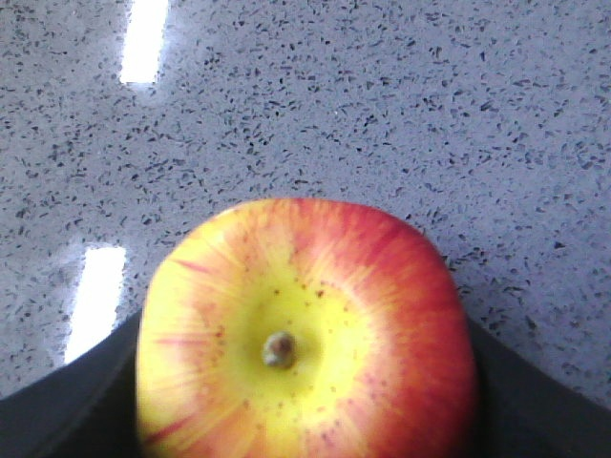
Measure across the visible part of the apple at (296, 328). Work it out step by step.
Actual span ≈ 5.7 cm
Edge pixels: (140, 328), (466, 328)
Apparent span = 466 - 140 = 326 px
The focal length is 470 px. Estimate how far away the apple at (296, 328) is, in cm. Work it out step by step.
Distance from the camera = focal length · actual span / apparent span = 470 · 5.7 / 326 = 8.2 cm
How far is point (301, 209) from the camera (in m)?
0.091
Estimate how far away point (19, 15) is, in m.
0.203
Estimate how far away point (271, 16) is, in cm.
19.2
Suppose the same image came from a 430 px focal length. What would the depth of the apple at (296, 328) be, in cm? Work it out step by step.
Distance from the camera = focal length · actual span / apparent span = 430 · 5.7 / 326 = 7.5 cm
